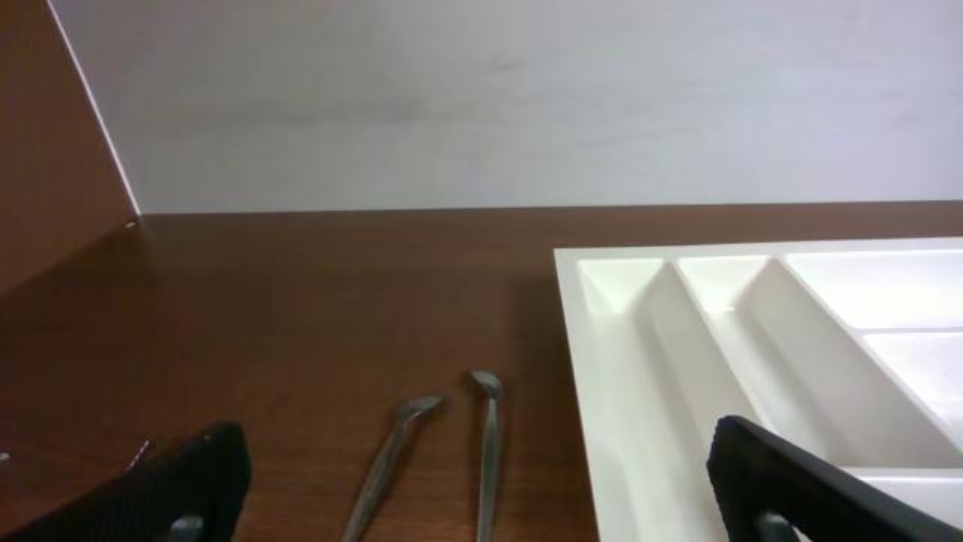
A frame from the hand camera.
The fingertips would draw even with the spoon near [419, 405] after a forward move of 7.5 in.
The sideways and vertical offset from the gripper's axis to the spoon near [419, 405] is 1.7 in to the left and 6.2 in down.
